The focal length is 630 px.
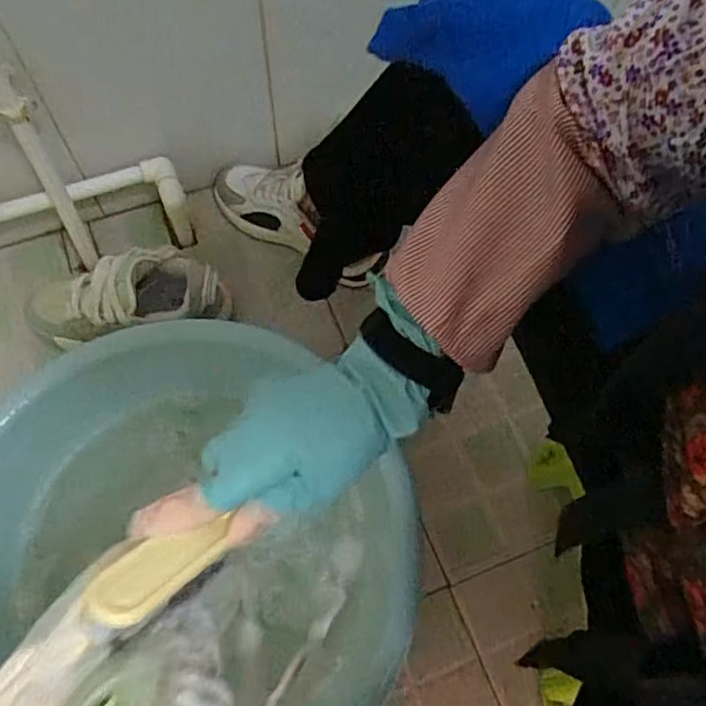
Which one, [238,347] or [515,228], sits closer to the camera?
[515,228]

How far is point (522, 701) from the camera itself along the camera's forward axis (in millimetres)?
645

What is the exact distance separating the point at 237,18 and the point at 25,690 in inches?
26.81

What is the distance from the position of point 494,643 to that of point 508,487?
0.548 feet

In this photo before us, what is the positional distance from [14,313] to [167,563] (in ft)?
1.793

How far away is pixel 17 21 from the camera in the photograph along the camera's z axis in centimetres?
61.9

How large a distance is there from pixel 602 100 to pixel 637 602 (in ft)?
0.896

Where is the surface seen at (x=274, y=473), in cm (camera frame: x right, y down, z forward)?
(-4.5, 6.9, 36.2)

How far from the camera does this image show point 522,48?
441mm

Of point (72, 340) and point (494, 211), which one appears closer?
point (494, 211)

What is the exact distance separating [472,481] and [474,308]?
0.416 meters

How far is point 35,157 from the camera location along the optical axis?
2.173ft

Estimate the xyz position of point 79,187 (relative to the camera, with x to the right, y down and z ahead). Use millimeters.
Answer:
(-320, -194, 738)

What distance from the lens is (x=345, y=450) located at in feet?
1.223

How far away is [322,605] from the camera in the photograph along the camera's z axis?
0.644m

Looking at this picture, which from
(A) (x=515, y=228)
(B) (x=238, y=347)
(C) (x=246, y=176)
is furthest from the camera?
(C) (x=246, y=176)

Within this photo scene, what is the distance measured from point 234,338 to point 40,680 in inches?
14.69

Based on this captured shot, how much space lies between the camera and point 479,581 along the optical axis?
0.691m

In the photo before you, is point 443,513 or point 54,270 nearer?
point 443,513

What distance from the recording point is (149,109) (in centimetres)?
78.2

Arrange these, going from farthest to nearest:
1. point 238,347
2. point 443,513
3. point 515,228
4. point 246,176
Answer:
1. point 246,176
2. point 443,513
3. point 238,347
4. point 515,228

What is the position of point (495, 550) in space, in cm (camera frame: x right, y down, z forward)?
(16.0, 22.0, 70.5)

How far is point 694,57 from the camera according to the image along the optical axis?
0.281m
